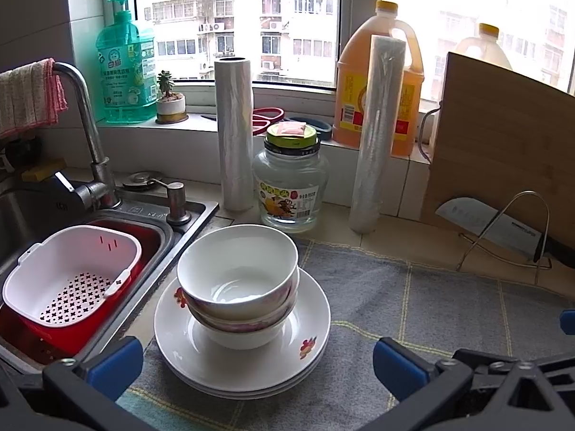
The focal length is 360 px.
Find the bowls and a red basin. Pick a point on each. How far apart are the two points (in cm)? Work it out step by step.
Bowls: at (239, 270), depth ≈ 35.8 cm
Red basin: at (77, 332), depth ≈ 39.3 cm
Gap in the image plane ≈ 21.9 cm
Depth gap = 39.3 - 35.8 = 3.5 cm
Distance = √(gap in the image plane² + depth gap²) = √(21.9² + 3.5²) = 22.2 cm
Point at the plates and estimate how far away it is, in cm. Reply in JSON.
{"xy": [310, 346], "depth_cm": 34.2}
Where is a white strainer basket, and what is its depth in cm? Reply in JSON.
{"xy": [72, 279], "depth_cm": 55.6}
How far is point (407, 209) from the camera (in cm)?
57.1
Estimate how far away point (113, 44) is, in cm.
58.8
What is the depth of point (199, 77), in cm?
71.0
